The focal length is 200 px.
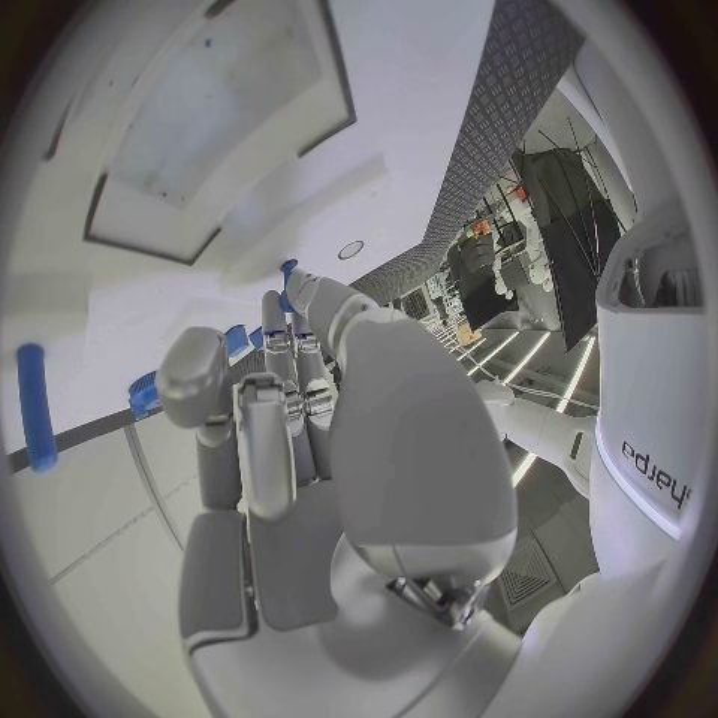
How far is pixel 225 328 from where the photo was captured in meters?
0.15
